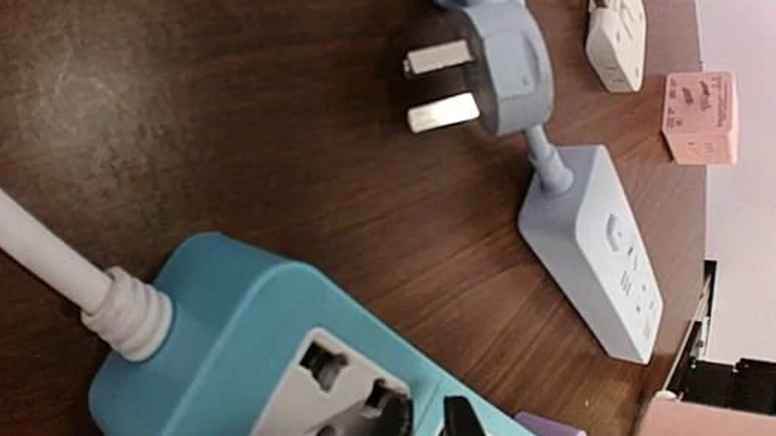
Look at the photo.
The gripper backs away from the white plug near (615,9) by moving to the left.
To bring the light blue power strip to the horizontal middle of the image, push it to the right.
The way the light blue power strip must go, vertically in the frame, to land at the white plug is up.
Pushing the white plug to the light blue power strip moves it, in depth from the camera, closer
